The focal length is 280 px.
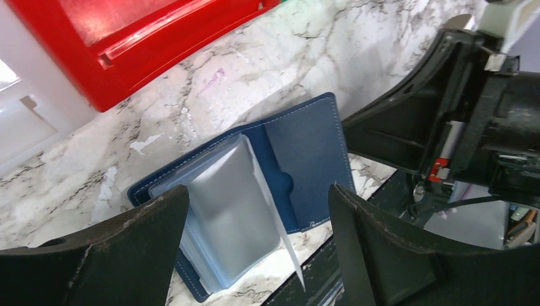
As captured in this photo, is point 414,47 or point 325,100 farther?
point 414,47

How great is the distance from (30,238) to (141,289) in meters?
0.091

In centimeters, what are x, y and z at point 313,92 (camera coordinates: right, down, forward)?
(3.5, -5.5, 23.8)

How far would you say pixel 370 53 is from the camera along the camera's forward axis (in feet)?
0.905

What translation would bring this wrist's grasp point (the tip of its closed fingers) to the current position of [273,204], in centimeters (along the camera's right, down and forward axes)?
(0.8, 1.8, 6.4)

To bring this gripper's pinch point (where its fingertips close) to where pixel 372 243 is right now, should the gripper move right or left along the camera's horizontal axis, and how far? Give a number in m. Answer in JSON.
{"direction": "right", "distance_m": 0.039}

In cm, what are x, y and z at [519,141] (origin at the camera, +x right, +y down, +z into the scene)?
(16.3, -1.0, 18.0)

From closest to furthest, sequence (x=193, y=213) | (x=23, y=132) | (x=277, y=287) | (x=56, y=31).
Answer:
1. (x=56, y=31)
2. (x=23, y=132)
3. (x=193, y=213)
4. (x=277, y=287)

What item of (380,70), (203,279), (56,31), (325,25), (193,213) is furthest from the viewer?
(380,70)

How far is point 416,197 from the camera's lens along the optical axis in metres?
0.375

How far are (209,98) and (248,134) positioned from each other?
36 millimetres

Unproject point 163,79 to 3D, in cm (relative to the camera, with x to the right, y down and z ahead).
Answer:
(-6.5, -4.6, 16.4)

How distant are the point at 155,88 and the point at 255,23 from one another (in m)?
0.084

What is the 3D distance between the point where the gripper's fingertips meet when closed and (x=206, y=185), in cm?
4.0

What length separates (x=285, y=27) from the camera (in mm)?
209

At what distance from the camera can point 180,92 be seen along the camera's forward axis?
171 mm

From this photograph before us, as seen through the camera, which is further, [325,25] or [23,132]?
[325,25]

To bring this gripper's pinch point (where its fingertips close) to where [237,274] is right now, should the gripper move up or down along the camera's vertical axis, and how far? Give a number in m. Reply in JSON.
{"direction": "down", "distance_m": 0.065}

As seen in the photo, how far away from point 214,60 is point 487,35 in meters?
0.176

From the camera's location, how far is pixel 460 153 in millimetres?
187

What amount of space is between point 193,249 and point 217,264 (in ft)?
0.066

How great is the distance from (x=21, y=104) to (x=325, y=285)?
0.978 feet

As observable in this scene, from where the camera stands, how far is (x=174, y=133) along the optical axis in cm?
17.3

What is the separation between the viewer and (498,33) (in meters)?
0.170

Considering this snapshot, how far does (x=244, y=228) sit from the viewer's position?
19.3 centimetres

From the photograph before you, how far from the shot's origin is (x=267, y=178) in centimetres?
20.8

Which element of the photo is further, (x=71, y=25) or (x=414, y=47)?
(x=414, y=47)
